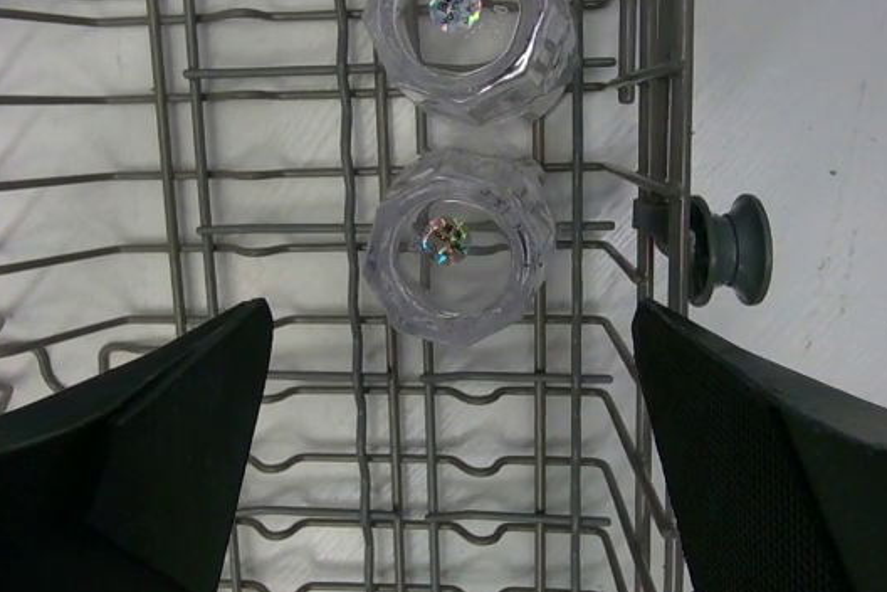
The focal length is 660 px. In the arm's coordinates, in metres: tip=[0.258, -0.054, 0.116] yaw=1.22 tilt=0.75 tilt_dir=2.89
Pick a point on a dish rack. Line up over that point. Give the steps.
Dish rack: pixel (587, 545)
Spot straight below the gripper: (457, 278)
Offset right in the picture ≈ 0.047 m
Offset up in the picture ≈ -0.126 m
Picture right, in the arm's axes = (cos(yaw), sin(yaw)) = (cos(1.22), sin(1.22)) = (0.344, 0.939)
Picture up, in the arm's axes = (-sin(yaw), cos(yaw)) = (-0.939, 0.344)
Move = offset right × picture right + offset up × picture up = 0.047 × (0.344, 0.939) + (-0.126) × (-0.939, 0.344) = (0.134, 0.001) m
Goal = tip + move = (0.258, -0.054) + (0.134, 0.001) = (0.392, -0.053) m
Length of the move = √(0.134² + 0.001²) = 0.134 m
Lined up before the move (within 0.02 m)? 0.134 ≥ 0.02, so no
